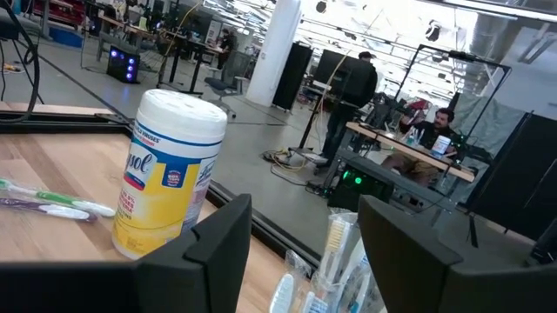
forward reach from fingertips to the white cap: 214 millimetres
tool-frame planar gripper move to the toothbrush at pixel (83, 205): left by 298 millimetres, down by 156 millimetres
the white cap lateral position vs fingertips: left by 121 millimetres
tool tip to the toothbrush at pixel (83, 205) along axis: 267 millimetres
